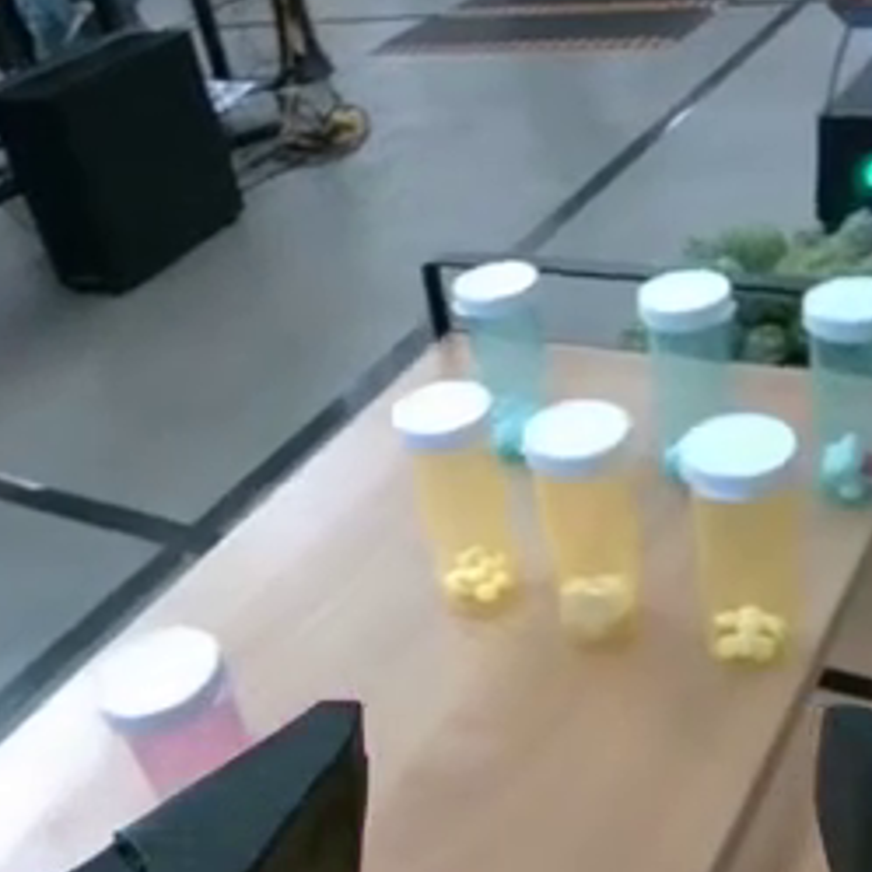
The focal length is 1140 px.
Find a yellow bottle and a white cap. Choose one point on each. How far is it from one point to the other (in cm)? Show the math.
Yellow bottle: pixel (579, 432), depth ≈ 27.7 cm
White cap: pixel (733, 450), depth ≈ 26.0 cm
Offset across the image ≈ 3.5 cm
Depth offset = 27.7 − 26.0 = 1.7 cm
Distance = √(offset across the image² + depth offset²) = √(3.5² + 1.7²) = 3.9 cm
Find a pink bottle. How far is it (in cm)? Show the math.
Pixel: (166, 681)
Opposite edges: (121, 735), (225, 671)
Size in the image = √((225 − 121)² + (735 − 671)²) = 122 px
Real size ≈ 2.4 cm
Distance from the camera = focal length × real size ÷ size in the image = 1140 × 2.4 ÷ 122 = 22.4 cm
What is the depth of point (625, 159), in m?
3.379
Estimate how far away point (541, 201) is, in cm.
321.4
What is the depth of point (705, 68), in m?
3.918
